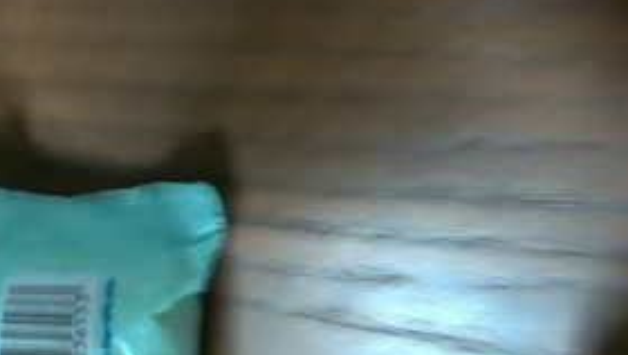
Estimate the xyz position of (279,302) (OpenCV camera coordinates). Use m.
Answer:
(-0.006, 0.021, 0.121)

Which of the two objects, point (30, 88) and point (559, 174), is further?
point (30, 88)

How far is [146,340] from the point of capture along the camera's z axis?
0.361 feet

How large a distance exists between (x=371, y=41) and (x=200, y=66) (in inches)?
1.05

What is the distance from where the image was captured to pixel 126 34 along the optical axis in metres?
0.114

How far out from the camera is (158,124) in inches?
4.64

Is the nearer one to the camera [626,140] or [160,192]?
[626,140]

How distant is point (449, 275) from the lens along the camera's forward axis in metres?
0.110

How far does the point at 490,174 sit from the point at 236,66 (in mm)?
40

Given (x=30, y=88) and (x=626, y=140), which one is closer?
(x=626, y=140)

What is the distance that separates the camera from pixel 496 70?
99 mm

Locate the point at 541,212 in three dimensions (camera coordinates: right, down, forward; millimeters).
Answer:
(30, 5, 102)

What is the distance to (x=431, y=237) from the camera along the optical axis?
10.9cm

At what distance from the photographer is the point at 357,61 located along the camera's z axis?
0.104 meters

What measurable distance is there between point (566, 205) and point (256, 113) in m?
0.045

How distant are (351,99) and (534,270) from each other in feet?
0.115

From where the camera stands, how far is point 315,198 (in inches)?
4.45

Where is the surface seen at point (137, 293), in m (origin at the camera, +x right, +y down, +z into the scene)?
(-0.027, 0.018, 0.110)

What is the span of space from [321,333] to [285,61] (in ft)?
0.147

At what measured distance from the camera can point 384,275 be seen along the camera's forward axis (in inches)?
4.47

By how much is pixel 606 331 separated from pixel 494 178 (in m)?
0.027
